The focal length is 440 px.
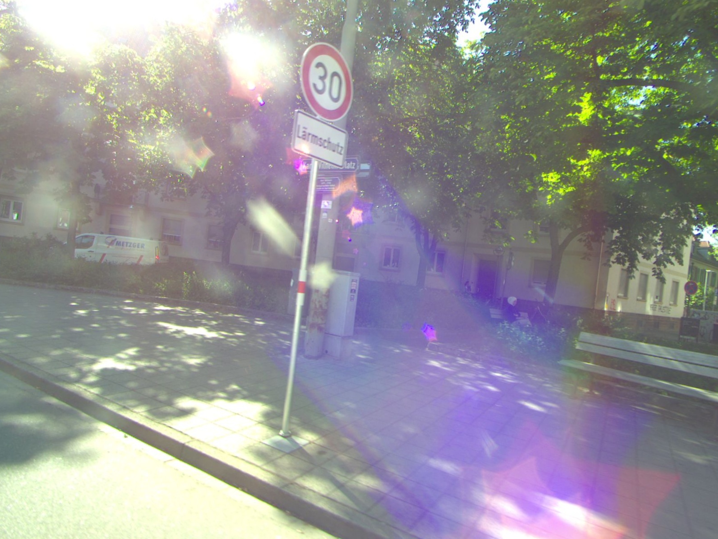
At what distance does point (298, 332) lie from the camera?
8935 mm

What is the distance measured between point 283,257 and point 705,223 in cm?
2368

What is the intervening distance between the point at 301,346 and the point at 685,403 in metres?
5.66

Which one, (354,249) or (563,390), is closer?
(563,390)

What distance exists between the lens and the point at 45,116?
14508 millimetres

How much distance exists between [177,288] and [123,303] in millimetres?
1339

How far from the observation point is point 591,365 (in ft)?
22.4

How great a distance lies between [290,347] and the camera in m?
7.45

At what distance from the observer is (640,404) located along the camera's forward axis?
5.82 meters

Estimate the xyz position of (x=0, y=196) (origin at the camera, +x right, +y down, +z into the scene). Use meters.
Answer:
(-21.95, -4.31, 27.95)

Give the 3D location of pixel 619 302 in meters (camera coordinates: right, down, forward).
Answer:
(15.00, 1.81, 25.01)

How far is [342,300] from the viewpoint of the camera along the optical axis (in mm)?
6878

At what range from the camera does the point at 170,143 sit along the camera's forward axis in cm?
1055

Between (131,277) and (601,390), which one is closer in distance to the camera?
(601,390)

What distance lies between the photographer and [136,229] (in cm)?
3046

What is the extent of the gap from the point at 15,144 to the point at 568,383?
679 inches

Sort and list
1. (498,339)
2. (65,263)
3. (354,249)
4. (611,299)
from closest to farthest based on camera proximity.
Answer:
(498,339) < (65,263) < (611,299) < (354,249)

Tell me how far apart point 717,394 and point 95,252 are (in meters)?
21.6

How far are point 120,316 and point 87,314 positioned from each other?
2.01 ft

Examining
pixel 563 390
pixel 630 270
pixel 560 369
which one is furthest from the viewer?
pixel 630 270

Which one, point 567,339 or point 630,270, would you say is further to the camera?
point 630,270

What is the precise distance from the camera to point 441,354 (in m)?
8.16

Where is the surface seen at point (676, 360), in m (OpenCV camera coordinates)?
(3.96, 1.09, 5.36)
